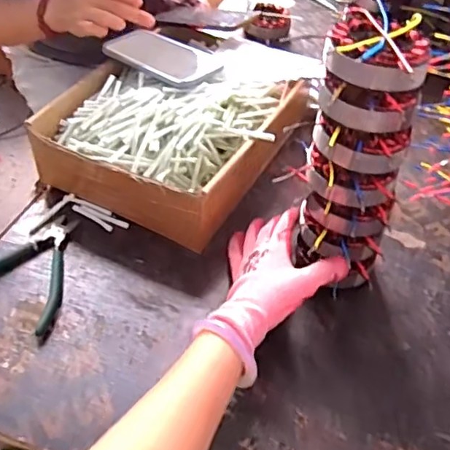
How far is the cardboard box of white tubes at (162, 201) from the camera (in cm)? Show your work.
Edges: (27, 122), (302, 122)
Real size ≈ 35.0 cm
Apparent size = 302 - 27 = 275 px
Focal length ≈ 560 px
Distance from the camera = focal length · real size / apparent size = 560 · 35.0 / 275 = 71.3 cm
